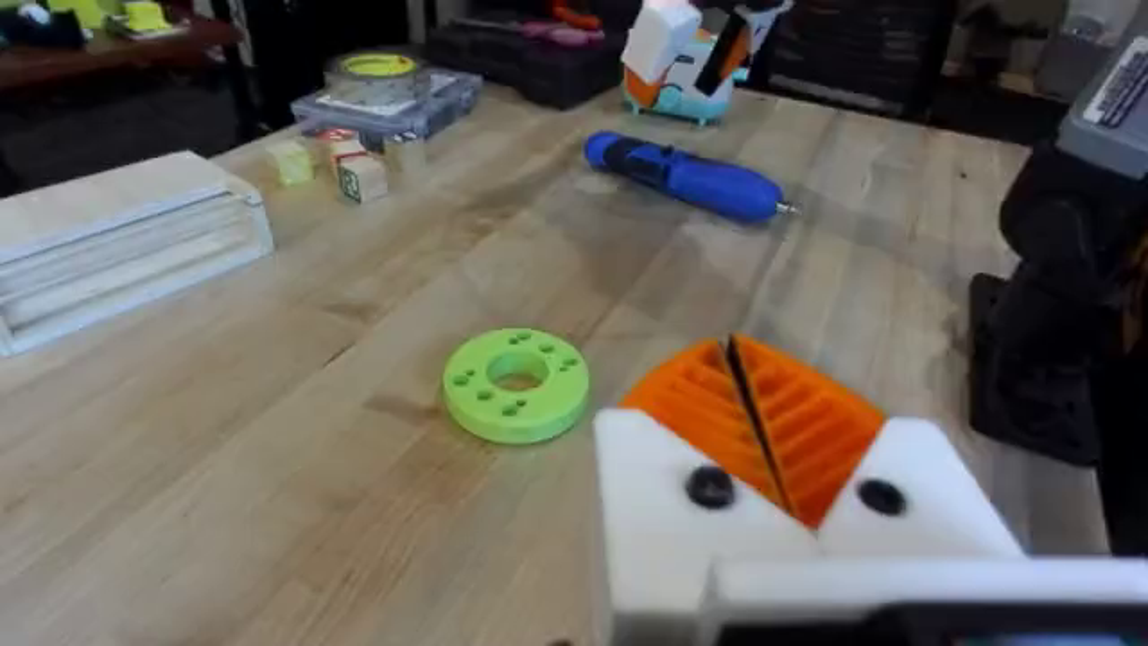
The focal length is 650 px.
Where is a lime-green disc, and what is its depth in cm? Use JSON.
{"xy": [515, 377], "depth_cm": 41.4}
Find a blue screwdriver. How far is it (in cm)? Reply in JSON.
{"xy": [720, 187], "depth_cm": 59.2}
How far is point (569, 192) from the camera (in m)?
0.64
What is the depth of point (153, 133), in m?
2.71
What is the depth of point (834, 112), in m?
0.88
